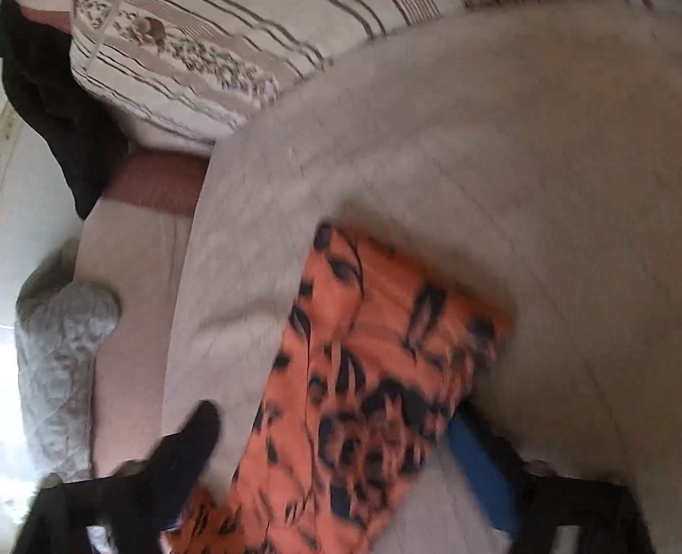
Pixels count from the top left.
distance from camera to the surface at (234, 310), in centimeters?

26.8 cm

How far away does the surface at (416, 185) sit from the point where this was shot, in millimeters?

147 mm

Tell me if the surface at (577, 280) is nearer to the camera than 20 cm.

yes

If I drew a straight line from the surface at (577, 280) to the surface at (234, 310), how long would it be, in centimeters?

25.5 cm

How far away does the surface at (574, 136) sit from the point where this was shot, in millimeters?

89 mm

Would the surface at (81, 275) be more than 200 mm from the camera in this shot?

yes

